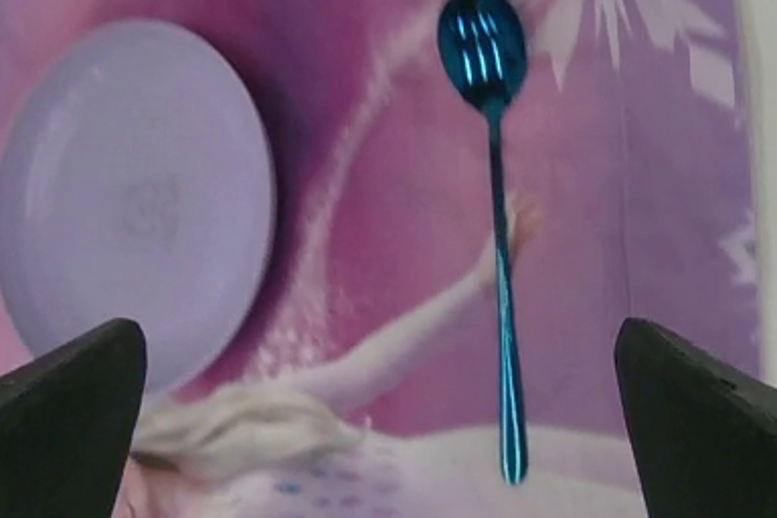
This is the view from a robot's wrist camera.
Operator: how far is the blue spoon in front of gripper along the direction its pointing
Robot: 19 centimetres.
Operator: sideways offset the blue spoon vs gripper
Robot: Right: 4 centimetres.
